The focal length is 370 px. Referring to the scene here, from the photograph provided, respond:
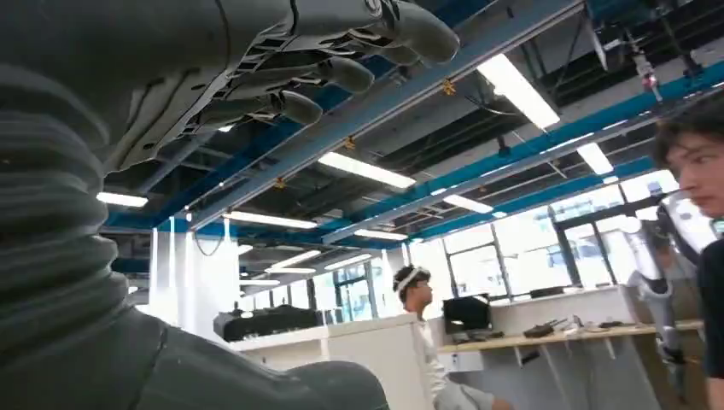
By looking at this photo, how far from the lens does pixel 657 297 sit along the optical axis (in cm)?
127.3

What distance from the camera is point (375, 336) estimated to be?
0.503m

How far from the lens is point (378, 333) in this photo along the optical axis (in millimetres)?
508
